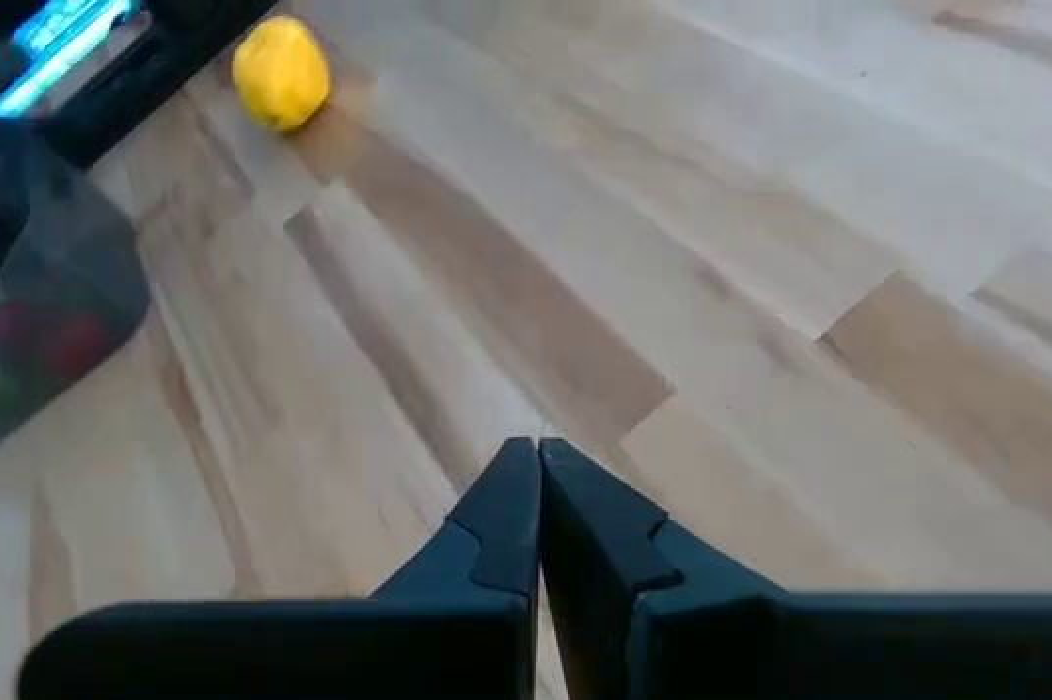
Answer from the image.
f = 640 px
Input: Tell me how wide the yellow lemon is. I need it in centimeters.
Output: Around 5.9 centimeters.
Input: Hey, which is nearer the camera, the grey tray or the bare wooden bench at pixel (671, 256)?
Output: The bare wooden bench.
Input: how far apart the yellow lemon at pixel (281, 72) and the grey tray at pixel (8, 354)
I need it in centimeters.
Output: Around 21.8 centimeters.
